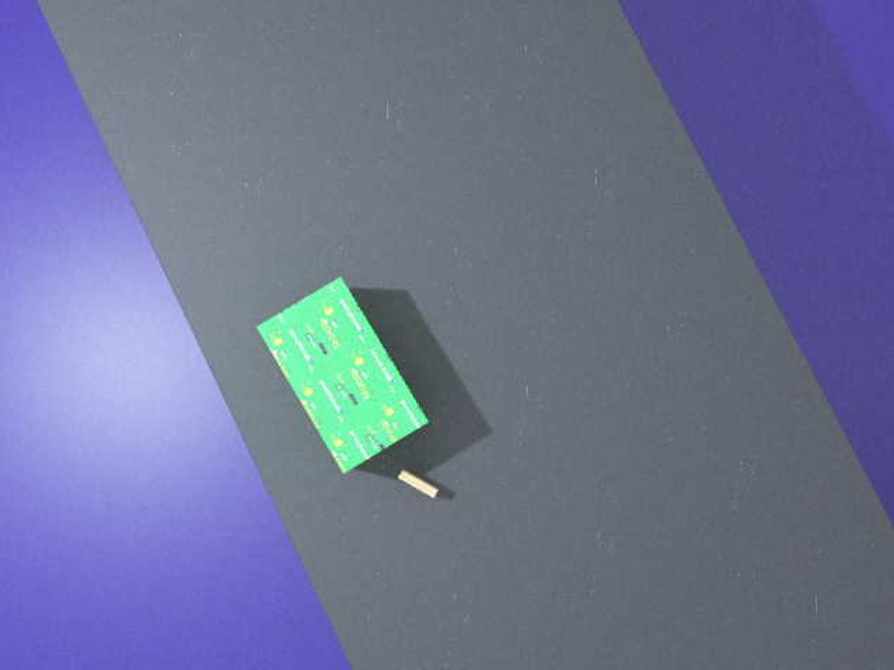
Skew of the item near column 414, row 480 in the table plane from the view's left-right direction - 29°
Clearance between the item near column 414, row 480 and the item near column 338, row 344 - 4 cm
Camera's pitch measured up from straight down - 5°
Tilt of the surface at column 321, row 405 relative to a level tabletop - 0°
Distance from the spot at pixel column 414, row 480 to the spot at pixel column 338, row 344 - 21 cm
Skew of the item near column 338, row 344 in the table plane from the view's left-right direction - 59°
